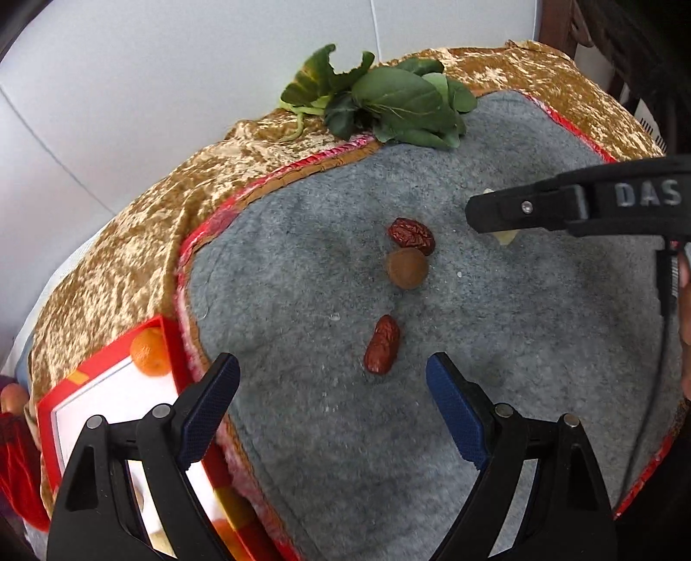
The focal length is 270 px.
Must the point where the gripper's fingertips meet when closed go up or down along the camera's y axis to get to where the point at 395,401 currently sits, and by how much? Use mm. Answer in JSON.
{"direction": "down", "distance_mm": 29}

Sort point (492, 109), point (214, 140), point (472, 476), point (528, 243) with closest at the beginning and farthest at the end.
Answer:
point (472, 476)
point (528, 243)
point (492, 109)
point (214, 140)

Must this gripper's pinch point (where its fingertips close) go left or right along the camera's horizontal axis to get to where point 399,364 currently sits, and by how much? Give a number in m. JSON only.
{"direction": "right", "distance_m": 0.037}

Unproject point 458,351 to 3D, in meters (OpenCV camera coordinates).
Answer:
(0.070, 0.038, 0.133)

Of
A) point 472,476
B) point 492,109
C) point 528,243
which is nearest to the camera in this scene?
point 472,476

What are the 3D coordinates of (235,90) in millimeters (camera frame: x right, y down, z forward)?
(-104, -207, 217)

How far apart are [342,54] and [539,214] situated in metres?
0.291

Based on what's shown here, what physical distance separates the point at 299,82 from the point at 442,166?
113 mm

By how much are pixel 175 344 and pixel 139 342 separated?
0.026 metres

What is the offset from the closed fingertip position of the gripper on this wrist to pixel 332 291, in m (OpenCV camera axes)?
(0.000, -0.030, 0.025)

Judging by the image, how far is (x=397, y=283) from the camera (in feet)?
0.473

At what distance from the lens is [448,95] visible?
141 mm

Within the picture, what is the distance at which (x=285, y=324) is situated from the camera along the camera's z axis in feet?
0.503

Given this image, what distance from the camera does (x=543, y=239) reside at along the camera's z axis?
142 mm

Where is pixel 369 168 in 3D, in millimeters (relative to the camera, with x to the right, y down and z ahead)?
(27, -82, 178)

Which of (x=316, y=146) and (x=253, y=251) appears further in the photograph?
(x=316, y=146)

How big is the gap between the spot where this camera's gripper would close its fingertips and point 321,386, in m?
0.024

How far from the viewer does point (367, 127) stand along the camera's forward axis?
0.195 m

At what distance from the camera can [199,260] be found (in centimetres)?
17.0

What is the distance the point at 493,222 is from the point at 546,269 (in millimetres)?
73

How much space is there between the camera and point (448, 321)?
0.465 feet

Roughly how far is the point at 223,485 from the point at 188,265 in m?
0.146

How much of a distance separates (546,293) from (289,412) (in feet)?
0.556

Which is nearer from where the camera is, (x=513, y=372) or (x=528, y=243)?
(x=513, y=372)

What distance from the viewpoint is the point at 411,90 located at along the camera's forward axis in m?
0.119

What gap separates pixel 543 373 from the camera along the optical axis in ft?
0.345

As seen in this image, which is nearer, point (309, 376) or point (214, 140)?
point (309, 376)
